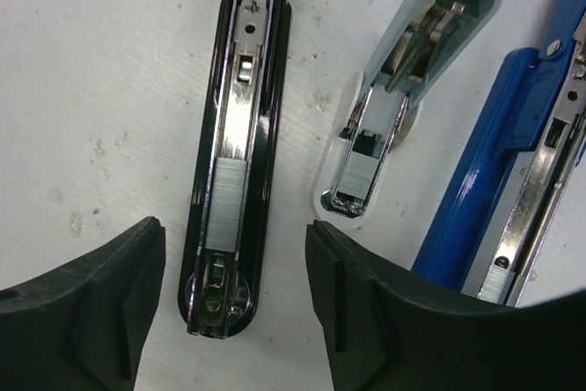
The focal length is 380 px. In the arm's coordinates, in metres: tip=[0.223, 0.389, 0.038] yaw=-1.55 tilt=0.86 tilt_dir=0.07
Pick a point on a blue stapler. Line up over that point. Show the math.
Blue stapler: at (552, 86)
Where the gripper would land: (235, 225)
Error right in the picture ≈ 0.119 m
Error up in the picture ≈ 0.053 m
Picture right, in the arm's axes = (cos(yaw), sin(yaw)) = (cos(-1.55), sin(-1.55)) = (0.021, -1.000)
Picture up, in the arm's axes = (-sin(yaw), cos(yaw)) = (1.000, 0.021)
Move = error right · picture right + error up · picture up = 0.119 · (0.021, -1.000) + 0.053 · (1.000, 0.021) = (0.055, -0.118) m
Goal = tip + move = (0.223, 0.389) + (0.055, -0.118) = (0.278, 0.271) m
Distance to move = √(0.055² + (-0.118)²) = 0.130 m
Lined up before moving (within 0.02 m)? 0.130 ≥ 0.02, so no
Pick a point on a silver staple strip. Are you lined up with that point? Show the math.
Silver staple strip: at (228, 188)
Where the gripper would land: (235, 225)
Error right in the picture ≈ -0.003 m
Error up in the picture ≈ 0.015 m
Picture right, in the arm's axes = (cos(yaw), sin(yaw)) = (cos(-1.55), sin(-1.55)) = (0.021, -1.000)
Picture up, in the arm's axes = (-sin(yaw), cos(yaw)) = (1.000, 0.021)
Move = error right · picture right + error up · picture up = -0.003 · (0.021, -1.000) + 0.015 · (1.000, 0.021) = (0.015, 0.003) m
Goal = tip + move = (0.223, 0.389) + (0.015, 0.003) = (0.238, 0.392) m
Distance to move = √(0.015² + 0.003²) = 0.015 m
Lined up (within 0.02 m)? 0.015 < 0.02, so yes
